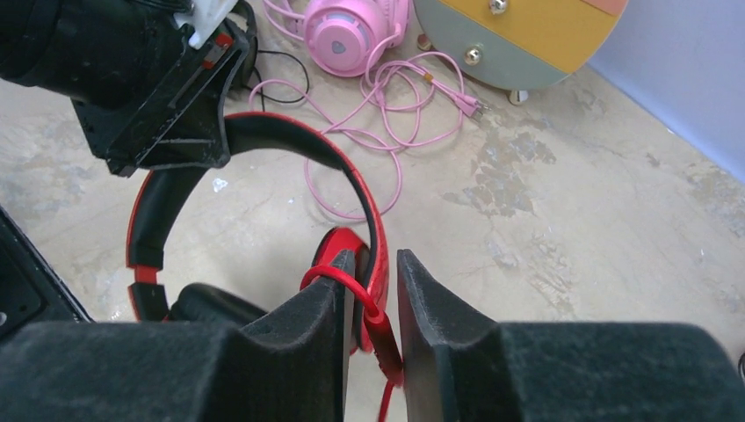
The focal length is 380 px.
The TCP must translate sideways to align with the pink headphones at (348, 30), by 3.5 cm left.
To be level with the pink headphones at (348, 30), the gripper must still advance 36.2 cm.
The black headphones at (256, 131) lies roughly 15.9 cm from the fingertips.
